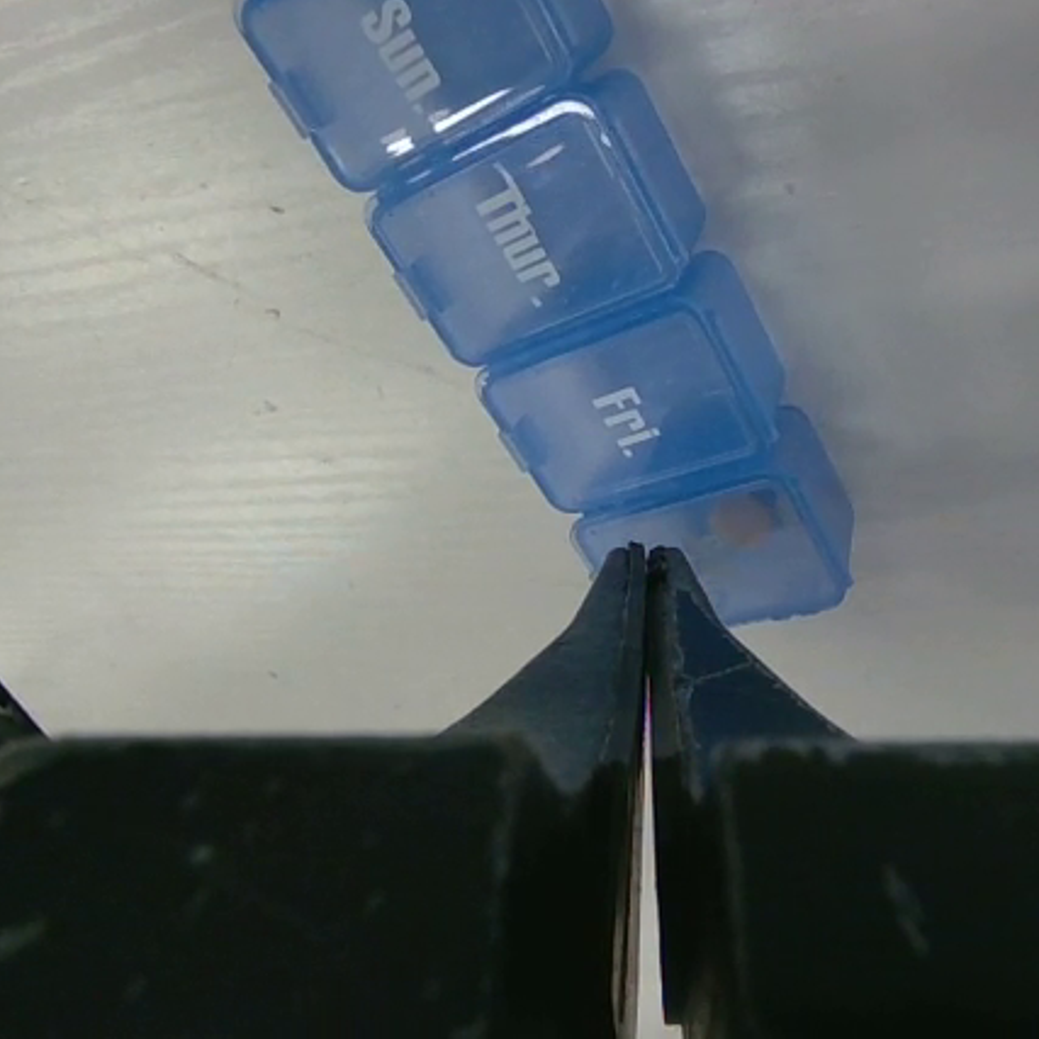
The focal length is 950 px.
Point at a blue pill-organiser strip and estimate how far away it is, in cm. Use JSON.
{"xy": [422, 18], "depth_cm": 11.4}
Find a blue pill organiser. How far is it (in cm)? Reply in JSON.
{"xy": [560, 217], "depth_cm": 12.5}
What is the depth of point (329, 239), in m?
0.16
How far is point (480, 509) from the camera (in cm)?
18.9
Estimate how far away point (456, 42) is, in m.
0.12
